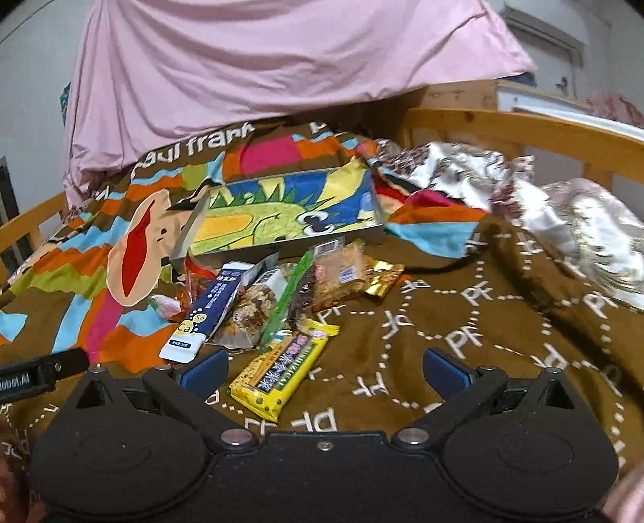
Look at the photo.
Let me know the depth of the long green stick pack at pixel x=288, y=298. About 12.8 inches.
The yellow bar at pixel x=282, y=370 vs the blue-and-white packet at pixel x=205, y=314: is the first one nearer the camera? Answer yes or no. Yes.
Which is farther from the spot the photo was taken from, the floral cloth at pixel x=543, y=201 or the shallow box at pixel x=282, y=213? The shallow box.
The spot at pixel x=490, y=169 or the gold wrapper at pixel x=384, y=278, which one's closer? The gold wrapper at pixel x=384, y=278.
Tell me which of the spot at pixel x=433, y=315 and the spot at pixel x=221, y=275 sits nearer to the lens. The spot at pixel x=433, y=315.
